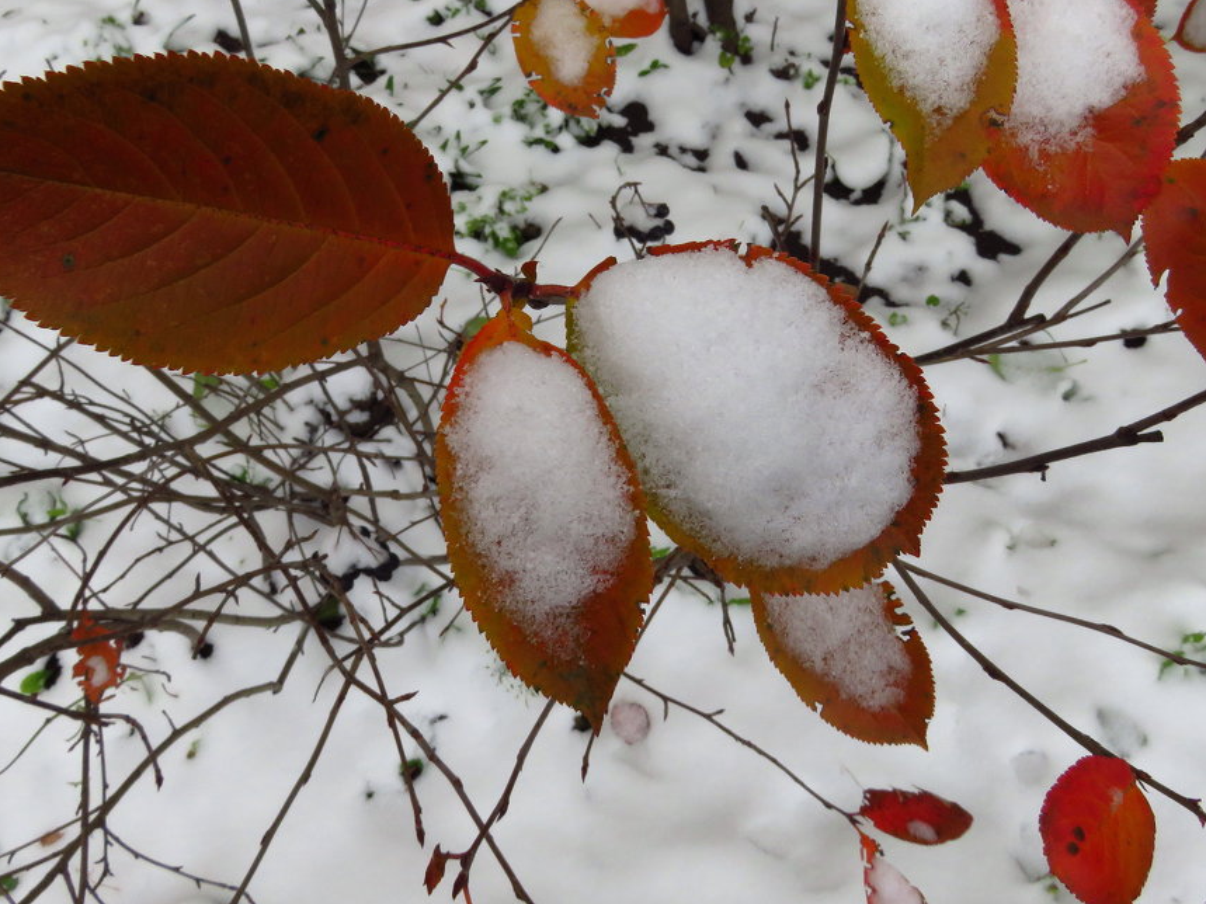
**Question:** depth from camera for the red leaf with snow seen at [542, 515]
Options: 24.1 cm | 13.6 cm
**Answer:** 13.6 cm

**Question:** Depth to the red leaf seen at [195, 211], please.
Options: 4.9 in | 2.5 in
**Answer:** 4.9 in

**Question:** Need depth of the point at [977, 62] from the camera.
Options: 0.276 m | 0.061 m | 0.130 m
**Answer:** 0.130 m

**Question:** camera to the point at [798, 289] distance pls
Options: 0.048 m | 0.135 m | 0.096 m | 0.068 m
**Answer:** 0.135 m

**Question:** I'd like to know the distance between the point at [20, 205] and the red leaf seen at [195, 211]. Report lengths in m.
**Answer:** 0.019 m.

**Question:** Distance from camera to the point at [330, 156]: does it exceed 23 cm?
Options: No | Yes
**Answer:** No

